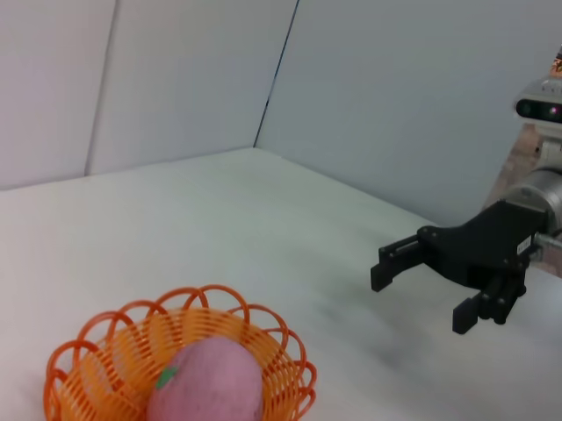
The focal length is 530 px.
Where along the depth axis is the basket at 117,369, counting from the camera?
11.9 inches.
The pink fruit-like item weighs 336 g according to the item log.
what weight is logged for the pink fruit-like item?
It's logged at 336 g.
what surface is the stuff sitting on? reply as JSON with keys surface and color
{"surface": "table", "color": "white"}
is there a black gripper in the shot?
Yes, on the right.
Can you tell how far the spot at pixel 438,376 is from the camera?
18.3 inches.
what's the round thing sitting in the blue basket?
The basket is actually orange, and the round thing in it looks like a pink peach.
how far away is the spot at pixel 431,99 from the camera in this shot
34.6 inches.
